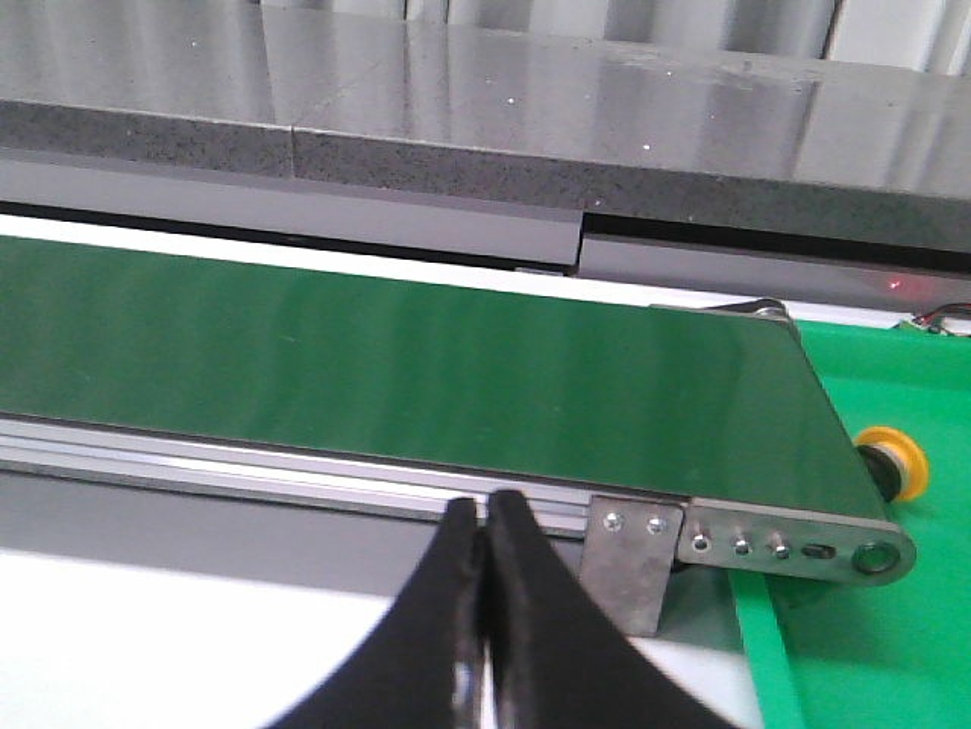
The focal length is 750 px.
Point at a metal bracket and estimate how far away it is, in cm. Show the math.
Position in the image: (630, 555)
Opposite edges: (582, 558), (669, 573)
Size in pixels = sqrt((669 - 582)**2 + (573 - 558)**2) = 88 px
Physical size ~ 3.3 cm
Depth = focal length * physical size / size in pixels = 750 * 3.3 / 88 = 28.1 cm
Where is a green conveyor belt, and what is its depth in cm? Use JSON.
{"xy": [381, 357], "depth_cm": 33.6}
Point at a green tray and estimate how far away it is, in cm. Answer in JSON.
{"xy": [850, 655], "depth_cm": 29.8}
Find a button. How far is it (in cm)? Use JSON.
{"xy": [891, 463], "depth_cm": 35.8}
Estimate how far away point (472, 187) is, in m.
0.548
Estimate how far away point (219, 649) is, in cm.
28.4
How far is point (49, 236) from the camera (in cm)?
56.9
